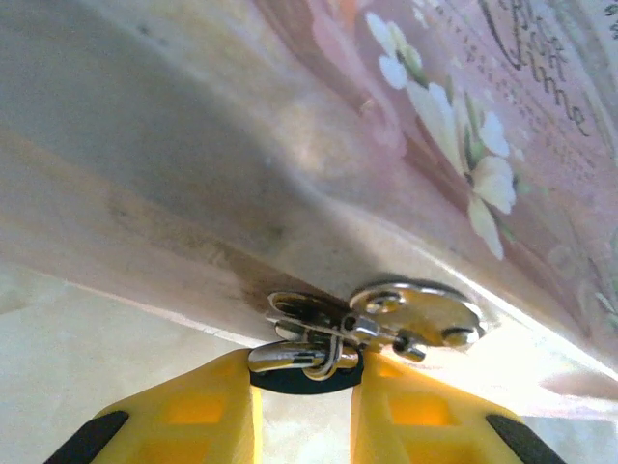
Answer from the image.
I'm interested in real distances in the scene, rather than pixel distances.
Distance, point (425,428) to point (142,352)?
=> 0.081 m
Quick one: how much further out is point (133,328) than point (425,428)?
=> 0.048 m
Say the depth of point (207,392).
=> 0.072 m
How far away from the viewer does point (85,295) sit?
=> 0.103 m
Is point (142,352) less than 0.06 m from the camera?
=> No
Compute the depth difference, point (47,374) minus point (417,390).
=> 0.021 m
